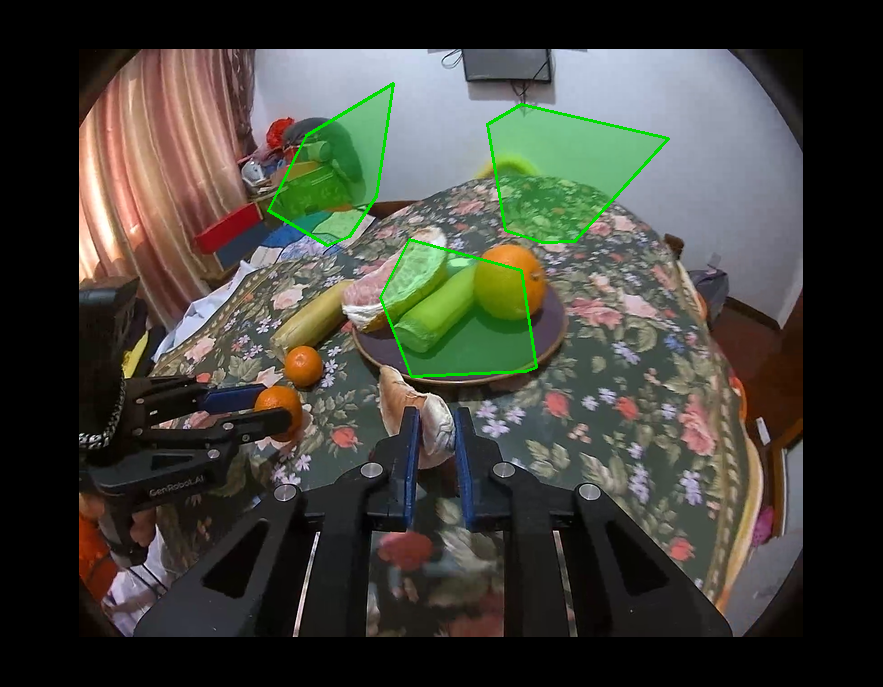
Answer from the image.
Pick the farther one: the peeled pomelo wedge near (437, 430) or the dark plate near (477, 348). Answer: The dark plate
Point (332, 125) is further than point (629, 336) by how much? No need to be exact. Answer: 0.91 meters
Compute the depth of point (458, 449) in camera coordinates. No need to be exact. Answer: 0.09 meters
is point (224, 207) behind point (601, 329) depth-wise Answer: Yep
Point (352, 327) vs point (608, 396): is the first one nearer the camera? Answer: Nope
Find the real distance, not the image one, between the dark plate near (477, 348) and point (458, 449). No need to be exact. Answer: 0.14 meters
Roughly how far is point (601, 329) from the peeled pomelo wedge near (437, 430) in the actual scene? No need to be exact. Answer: 0.20 meters
